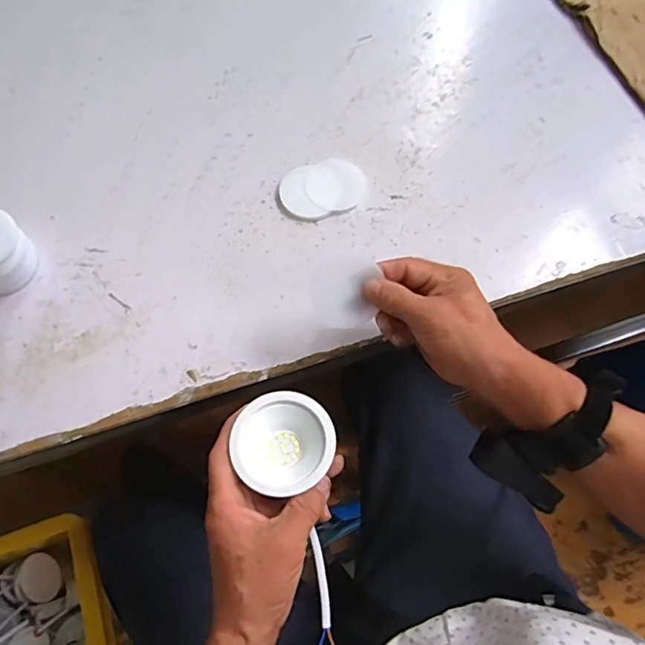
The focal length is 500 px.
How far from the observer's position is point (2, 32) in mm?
565

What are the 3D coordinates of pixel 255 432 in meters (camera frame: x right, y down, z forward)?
(-0.049, 0.080, 0.365)

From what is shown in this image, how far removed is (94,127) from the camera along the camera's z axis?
53.0 cm

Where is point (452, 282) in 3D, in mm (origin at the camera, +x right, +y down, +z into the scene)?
(95, -29, 369)

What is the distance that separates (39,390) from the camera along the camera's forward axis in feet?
1.385

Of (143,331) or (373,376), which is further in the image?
(373,376)

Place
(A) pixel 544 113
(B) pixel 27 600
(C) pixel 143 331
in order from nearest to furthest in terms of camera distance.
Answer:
(C) pixel 143 331 < (A) pixel 544 113 < (B) pixel 27 600

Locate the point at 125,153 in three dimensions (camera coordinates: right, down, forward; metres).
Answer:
(-0.203, -0.174, 0.520)

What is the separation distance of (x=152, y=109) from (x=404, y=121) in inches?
10.65

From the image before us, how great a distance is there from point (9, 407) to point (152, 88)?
36.0 centimetres

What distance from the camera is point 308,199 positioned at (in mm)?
490

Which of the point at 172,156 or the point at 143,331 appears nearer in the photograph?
the point at 143,331

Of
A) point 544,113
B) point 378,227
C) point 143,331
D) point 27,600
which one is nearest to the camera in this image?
point 143,331

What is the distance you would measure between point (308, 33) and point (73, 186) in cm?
31.4

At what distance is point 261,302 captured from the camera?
0.459 metres

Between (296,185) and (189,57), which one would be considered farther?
(189,57)

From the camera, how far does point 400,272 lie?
0.378 m

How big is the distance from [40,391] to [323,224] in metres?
0.288

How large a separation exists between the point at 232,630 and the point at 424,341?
22.2 cm

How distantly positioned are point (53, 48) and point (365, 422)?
551 millimetres

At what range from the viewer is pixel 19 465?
40.9 cm

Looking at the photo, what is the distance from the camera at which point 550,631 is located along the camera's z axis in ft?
0.934

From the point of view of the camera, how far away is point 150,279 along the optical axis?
46.3 cm
